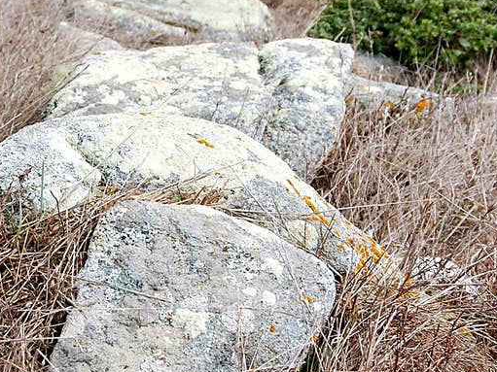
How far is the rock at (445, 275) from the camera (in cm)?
327.5
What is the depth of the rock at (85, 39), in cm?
464.8
